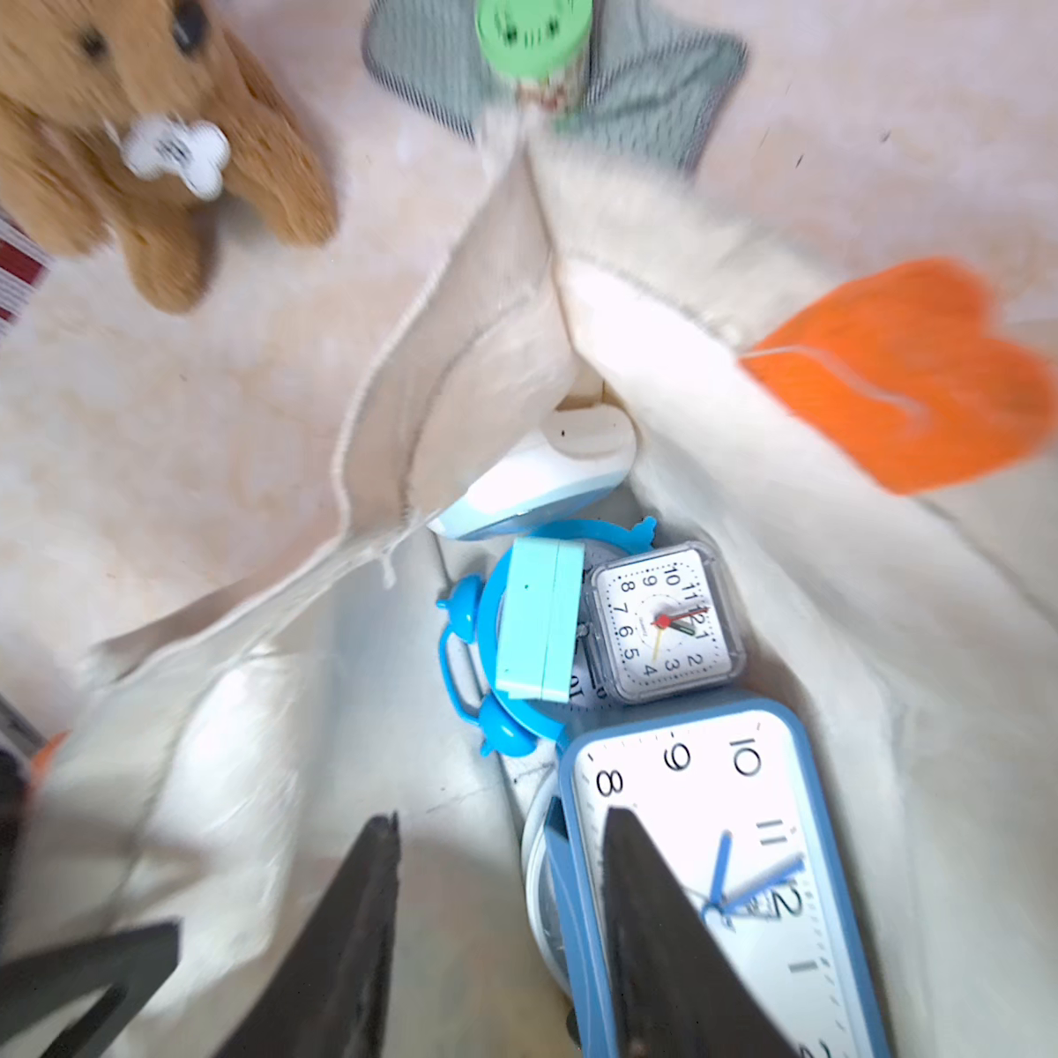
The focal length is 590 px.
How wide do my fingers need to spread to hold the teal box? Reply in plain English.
To fit around the teal box, the fingers should spread 3.1 centimetres.
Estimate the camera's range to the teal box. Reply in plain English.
From where the picture was taken, the teal box is about 24.8 centimetres away.
